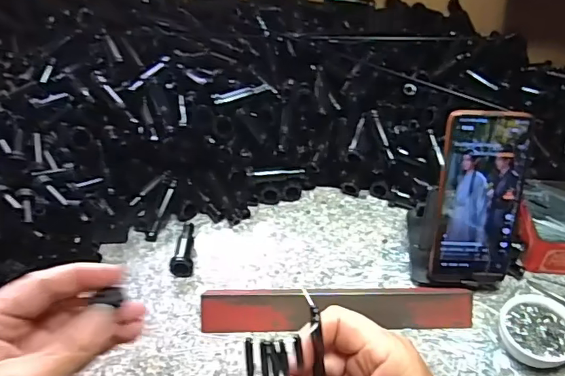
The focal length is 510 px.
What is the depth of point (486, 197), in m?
0.48
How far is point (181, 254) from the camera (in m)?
0.52
